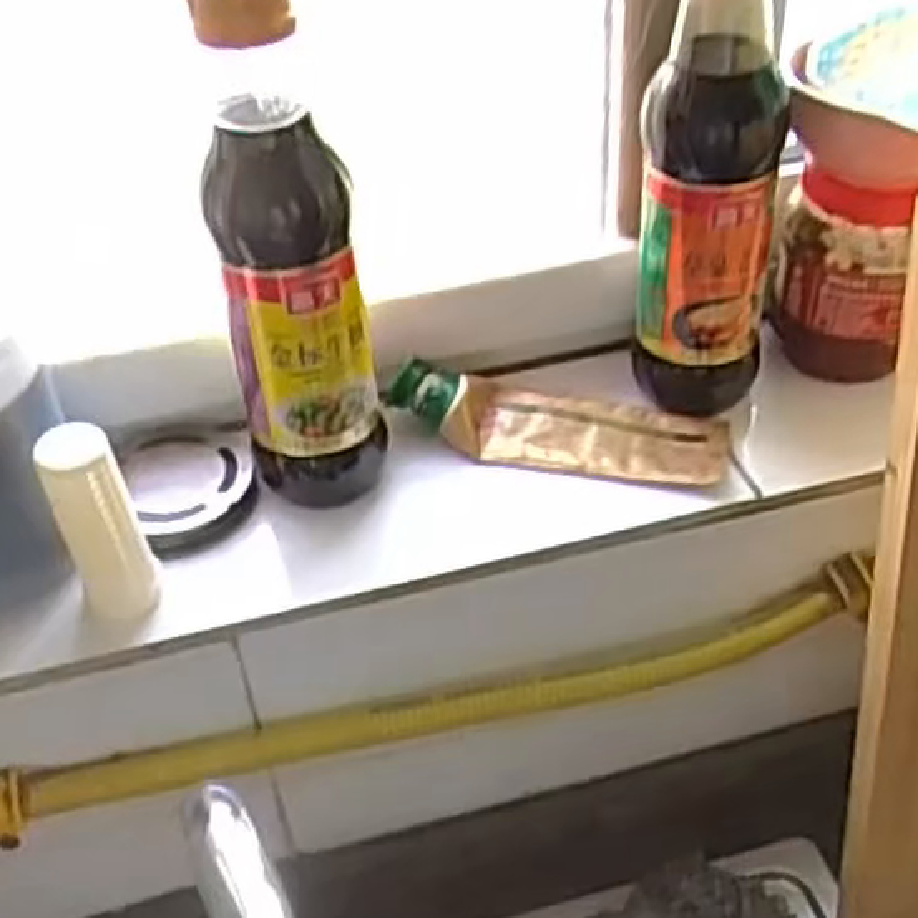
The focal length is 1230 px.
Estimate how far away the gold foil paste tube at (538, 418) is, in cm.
61.6
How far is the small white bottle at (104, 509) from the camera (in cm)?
51.8
